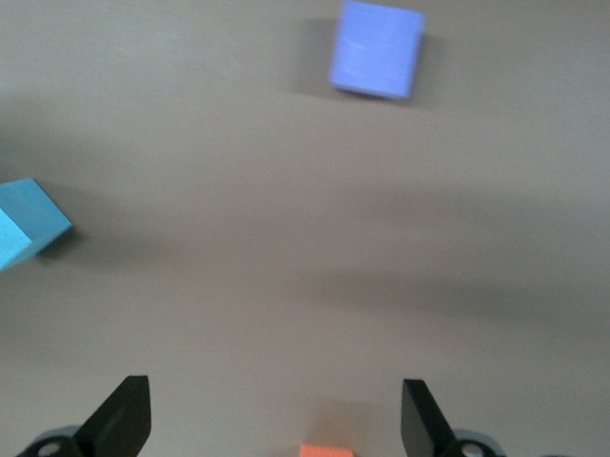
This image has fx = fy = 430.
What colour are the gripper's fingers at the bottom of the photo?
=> The gripper's fingers are black.
Estimate how far from the lens the purple block at x=378, y=49 is. (Unit: millimeters)
=> 325mm
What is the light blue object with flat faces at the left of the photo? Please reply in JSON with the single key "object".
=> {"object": "block"}
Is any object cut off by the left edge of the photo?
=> Yes, an object is cut off by the left edge of the photo.
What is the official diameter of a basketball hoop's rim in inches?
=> The official inside diameter of a basketball hoop's rim is 18 inches.
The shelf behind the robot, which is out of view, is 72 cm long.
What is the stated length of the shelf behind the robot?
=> 72 cm
